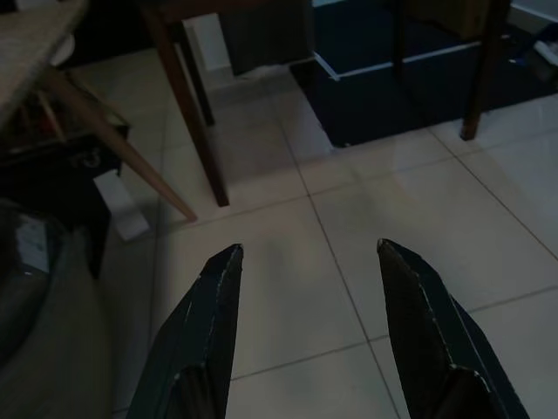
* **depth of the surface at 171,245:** 1090 mm.
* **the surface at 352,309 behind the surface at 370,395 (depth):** 138 mm.
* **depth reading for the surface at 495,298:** 818 mm.
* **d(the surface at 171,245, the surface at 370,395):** 691 mm.
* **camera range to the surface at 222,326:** 81 mm.
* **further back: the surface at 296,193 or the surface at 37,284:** The surface at 296,193.
